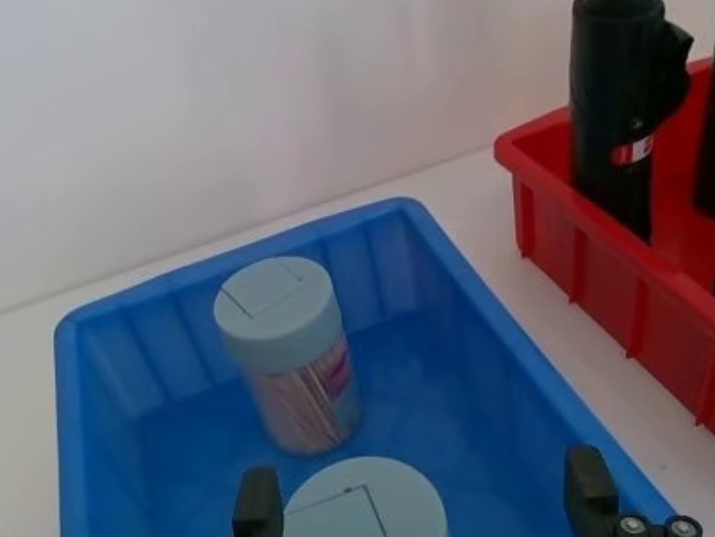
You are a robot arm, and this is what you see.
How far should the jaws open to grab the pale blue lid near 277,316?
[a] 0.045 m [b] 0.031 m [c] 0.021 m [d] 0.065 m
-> a
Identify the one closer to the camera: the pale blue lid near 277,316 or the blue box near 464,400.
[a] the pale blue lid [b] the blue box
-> a
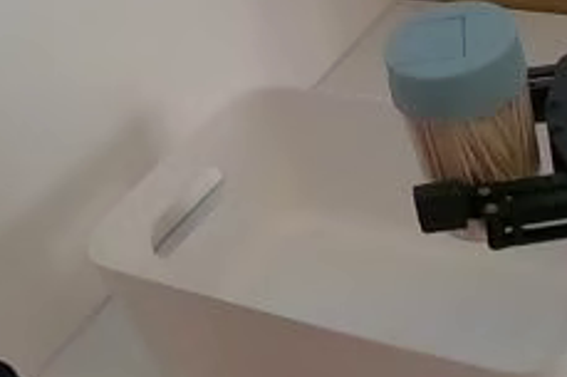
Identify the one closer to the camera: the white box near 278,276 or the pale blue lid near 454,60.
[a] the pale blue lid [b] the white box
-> a
